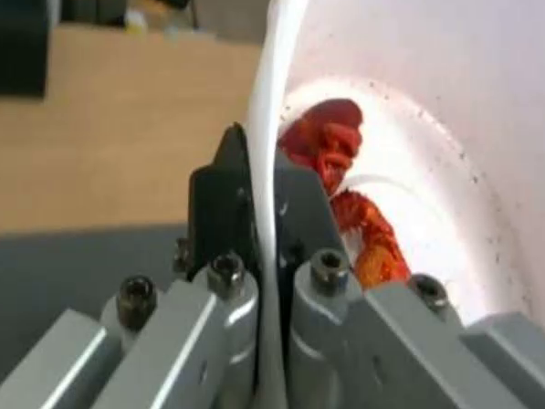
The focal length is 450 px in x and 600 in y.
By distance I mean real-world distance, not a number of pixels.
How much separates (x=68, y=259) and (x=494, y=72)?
1.287ft

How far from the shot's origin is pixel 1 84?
1.547 feet

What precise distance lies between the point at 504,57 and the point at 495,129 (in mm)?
29

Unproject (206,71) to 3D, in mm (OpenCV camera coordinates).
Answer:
(-104, -157, 681)

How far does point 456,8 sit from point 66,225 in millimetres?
399

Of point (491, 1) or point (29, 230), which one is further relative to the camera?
point (29, 230)

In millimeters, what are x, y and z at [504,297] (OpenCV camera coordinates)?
(115, 34, 244)

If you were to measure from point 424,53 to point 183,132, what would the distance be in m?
0.41

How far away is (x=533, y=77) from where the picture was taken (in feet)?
0.76

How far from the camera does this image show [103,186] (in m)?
0.50

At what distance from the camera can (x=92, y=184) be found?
0.49m

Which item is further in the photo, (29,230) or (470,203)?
(29,230)

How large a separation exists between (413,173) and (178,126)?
415mm

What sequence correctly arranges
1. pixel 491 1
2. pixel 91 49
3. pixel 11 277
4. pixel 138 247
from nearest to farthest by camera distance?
pixel 491 1
pixel 11 277
pixel 138 247
pixel 91 49

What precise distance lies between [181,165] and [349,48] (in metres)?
0.38

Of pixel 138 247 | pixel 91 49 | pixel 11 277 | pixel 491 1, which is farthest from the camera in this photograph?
pixel 91 49

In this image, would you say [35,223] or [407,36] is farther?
[35,223]

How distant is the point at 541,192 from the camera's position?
24.2 centimetres

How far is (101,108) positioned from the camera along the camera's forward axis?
0.55 metres

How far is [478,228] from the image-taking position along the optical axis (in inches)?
9.81

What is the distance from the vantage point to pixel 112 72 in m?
0.59

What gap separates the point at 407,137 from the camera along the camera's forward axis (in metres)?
0.24

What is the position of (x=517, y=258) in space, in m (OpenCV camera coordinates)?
(0.123, 0.020, 0.248)
